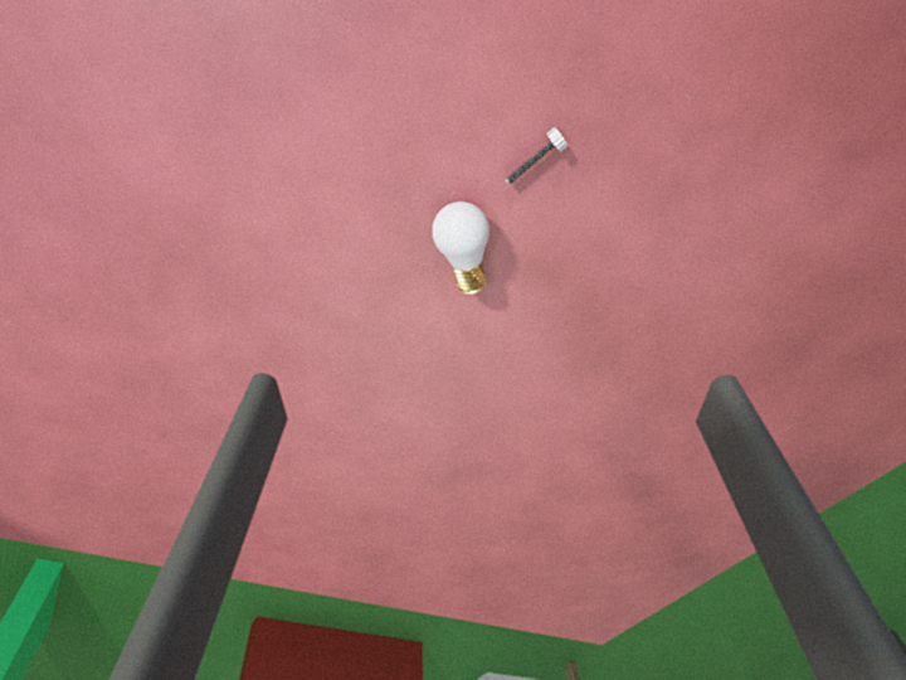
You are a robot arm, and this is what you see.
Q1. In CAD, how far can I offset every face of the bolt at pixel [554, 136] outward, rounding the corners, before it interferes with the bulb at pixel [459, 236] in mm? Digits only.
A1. 20

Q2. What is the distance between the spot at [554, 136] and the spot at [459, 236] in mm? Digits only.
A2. 67

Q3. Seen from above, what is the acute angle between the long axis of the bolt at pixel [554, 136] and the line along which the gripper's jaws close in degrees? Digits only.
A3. 41

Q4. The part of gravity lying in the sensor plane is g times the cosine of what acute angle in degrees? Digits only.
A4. 51

